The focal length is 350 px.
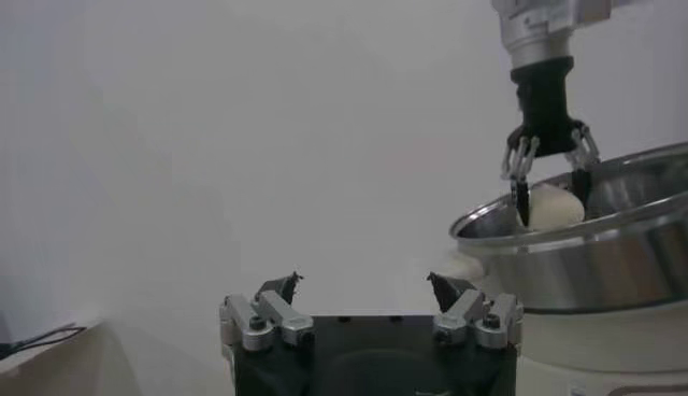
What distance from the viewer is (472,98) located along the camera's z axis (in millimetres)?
724

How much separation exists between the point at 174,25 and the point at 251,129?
240mm

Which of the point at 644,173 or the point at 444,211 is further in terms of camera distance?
the point at 444,211

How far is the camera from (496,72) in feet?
2.379

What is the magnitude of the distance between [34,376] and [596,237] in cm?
92.7

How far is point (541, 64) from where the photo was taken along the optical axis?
1.217 feet

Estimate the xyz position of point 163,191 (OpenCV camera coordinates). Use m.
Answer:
(-0.356, -0.017, 0.687)

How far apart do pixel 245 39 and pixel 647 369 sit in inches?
28.96

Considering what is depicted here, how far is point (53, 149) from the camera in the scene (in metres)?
0.667

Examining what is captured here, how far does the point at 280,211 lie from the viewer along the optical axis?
0.707 m

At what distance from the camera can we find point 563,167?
744mm

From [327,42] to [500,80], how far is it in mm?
363

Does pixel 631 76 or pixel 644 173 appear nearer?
pixel 644 173

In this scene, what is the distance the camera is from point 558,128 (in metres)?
0.391

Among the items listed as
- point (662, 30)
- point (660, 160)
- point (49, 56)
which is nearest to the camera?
point (660, 160)

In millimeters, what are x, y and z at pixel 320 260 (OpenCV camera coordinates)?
(-51, 124, 719)

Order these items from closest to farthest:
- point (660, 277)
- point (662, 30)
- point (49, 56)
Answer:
point (660, 277)
point (49, 56)
point (662, 30)

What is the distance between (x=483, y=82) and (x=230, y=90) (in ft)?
1.669

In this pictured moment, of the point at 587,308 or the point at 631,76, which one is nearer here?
the point at 587,308

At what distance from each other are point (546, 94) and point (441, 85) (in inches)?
14.06

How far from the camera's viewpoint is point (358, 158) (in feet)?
2.339

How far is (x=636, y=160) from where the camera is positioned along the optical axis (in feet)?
1.405

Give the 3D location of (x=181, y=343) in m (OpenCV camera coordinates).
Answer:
(-0.332, 0.290, 0.707)
